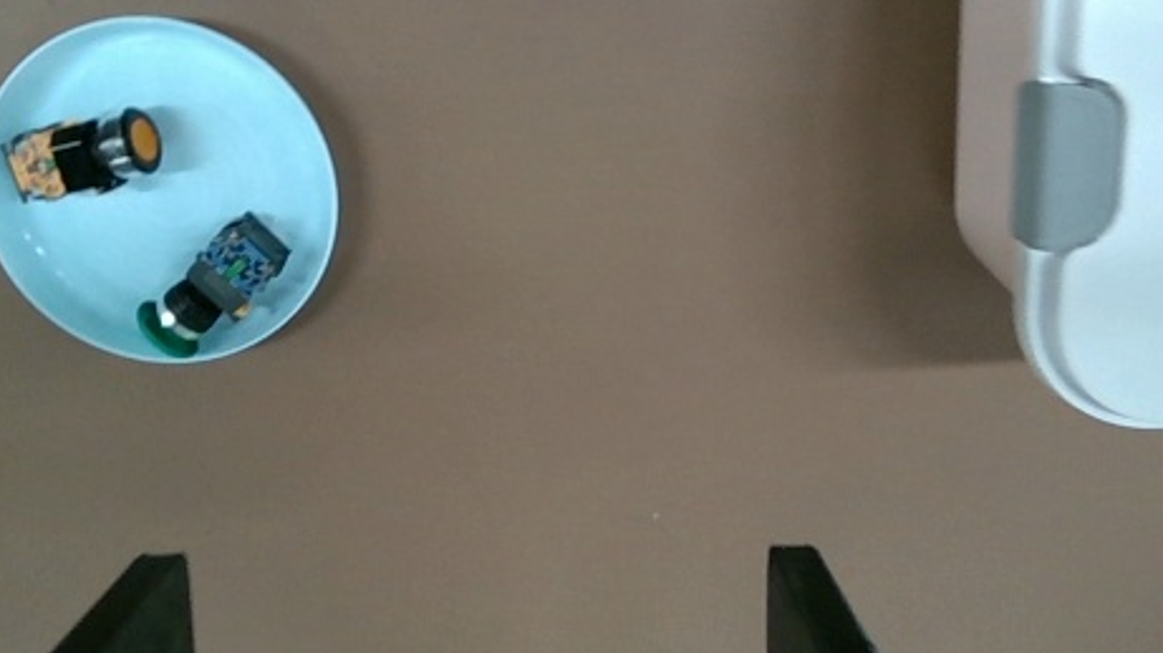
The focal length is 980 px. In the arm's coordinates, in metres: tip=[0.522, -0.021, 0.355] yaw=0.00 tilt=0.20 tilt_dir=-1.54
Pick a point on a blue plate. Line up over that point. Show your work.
Blue plate: at (245, 147)
Spot straight below the gripper: (522, 121)
Error right in the image ≈ -0.145 m
Error up in the image ≈ -0.011 m
Image right, in the arm's axes = (cos(yaw), sin(yaw)) = (cos(0.00), sin(0.00)) = (1.000, 0.000)
Image up, in the arm's axes = (-sin(yaw), cos(yaw)) = (0.000, 1.000)
Move = error right * image right + error up * image up = -0.145 * (1.000, 0.000) + (-0.011) * (0.000, 1.000) = (-0.145, -0.011) m
Target = tip + move = (0.522, -0.021) + (-0.145, -0.011) = (0.377, -0.032) m
Length of the move = sqrt((-0.145)^2 + (-0.011)^2) = 0.145 m
Lined up to begin with (within 0.02 m)? 0.145 >= 0.02, so no
